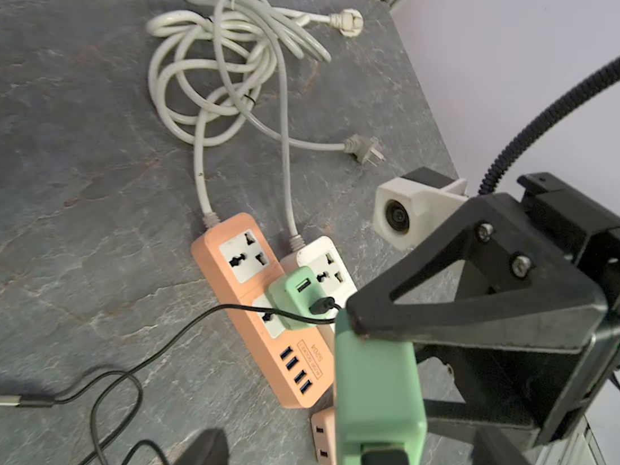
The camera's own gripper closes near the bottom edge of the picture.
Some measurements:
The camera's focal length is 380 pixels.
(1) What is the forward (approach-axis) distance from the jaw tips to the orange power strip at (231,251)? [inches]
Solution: 8.1 in
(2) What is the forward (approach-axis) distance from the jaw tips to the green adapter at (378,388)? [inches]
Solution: 0.6 in
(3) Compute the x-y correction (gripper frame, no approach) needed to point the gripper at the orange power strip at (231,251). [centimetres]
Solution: left: 9.0 cm / down: 6.2 cm
